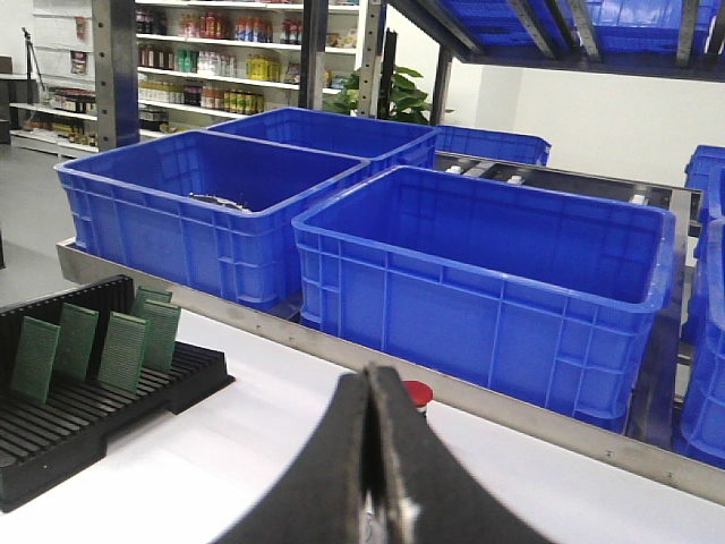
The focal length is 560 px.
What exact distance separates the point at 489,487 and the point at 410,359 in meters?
0.193

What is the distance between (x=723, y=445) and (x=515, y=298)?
237 millimetres

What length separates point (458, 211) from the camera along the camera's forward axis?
0.920 m

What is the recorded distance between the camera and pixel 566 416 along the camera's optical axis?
2.007ft

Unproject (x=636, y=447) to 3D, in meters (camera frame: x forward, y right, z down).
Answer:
(0.575, 0.283, 0.192)

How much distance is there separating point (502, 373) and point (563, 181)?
96.0cm

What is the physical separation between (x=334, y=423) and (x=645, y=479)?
59.4cm

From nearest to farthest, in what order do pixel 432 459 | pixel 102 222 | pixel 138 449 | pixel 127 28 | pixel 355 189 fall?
pixel 432 459 < pixel 138 449 < pixel 355 189 < pixel 102 222 < pixel 127 28

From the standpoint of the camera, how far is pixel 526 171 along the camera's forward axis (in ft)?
5.023

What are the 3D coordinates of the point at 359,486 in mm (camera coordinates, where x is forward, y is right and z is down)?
(76, 0, 31)

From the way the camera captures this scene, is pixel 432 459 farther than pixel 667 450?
No

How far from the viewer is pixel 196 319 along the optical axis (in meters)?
0.829

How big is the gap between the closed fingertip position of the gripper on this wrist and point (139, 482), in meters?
0.467

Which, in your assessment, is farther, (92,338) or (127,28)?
(127,28)

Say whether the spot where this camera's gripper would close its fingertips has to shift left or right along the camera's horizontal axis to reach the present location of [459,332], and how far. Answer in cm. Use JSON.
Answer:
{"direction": "right", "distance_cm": 11.2}

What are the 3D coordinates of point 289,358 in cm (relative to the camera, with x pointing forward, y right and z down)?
(74.3, -9.3, 13.3)

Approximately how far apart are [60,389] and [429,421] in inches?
15.43

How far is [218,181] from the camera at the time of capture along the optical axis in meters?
1.172

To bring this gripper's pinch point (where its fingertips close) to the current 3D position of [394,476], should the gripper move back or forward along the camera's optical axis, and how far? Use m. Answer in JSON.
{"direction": "back", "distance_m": 0.041}

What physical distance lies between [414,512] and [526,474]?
553mm

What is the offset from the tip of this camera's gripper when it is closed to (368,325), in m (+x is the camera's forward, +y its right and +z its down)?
(0.592, 0.009, 0.053)

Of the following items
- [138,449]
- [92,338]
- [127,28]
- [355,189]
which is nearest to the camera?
[138,449]

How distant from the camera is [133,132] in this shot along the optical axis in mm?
1081

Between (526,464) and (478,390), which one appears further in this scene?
(478,390)

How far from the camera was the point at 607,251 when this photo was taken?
2.706 ft

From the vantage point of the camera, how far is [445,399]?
2.199ft

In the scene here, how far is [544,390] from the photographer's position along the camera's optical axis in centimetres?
61.6
